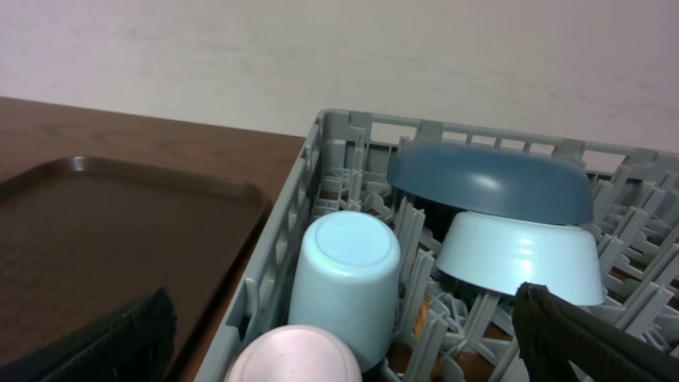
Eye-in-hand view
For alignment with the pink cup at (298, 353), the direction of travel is left.
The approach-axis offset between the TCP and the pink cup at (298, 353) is 3 cm.
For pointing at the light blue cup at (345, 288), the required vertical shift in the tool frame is down.
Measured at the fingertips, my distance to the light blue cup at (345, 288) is 8 cm.
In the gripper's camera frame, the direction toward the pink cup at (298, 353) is down.
